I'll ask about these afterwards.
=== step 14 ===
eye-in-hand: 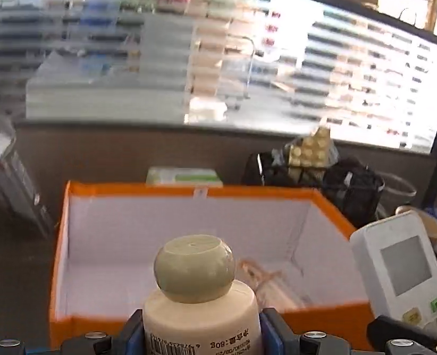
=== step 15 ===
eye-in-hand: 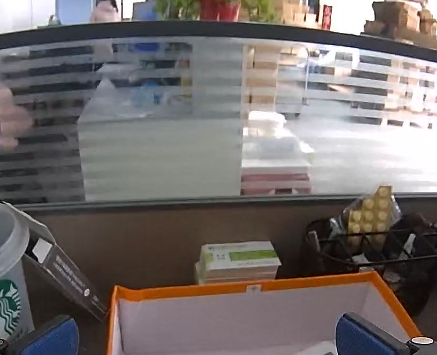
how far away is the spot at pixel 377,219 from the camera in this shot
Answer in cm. Approx. 52.6 cm
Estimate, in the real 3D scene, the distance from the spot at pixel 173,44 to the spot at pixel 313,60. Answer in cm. Approx. 16.4 cm
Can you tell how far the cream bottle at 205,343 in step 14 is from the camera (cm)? Approx. 10.8 cm
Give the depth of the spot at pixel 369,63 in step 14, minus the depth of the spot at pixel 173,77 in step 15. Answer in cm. 14.3 cm
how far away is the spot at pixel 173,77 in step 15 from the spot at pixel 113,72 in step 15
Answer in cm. Approx. 6.8 cm
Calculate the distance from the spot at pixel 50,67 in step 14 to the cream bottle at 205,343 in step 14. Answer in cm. Approx. 44.4 cm
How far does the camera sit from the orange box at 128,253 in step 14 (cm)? Approx. 44.1 cm
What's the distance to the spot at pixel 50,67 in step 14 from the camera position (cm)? Approx. 45.4 cm
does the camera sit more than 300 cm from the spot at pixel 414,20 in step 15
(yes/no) Yes
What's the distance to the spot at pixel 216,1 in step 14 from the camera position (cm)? Approx. 47.8 cm
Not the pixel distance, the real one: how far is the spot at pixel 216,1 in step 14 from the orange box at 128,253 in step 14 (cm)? Approx. 33.2 cm
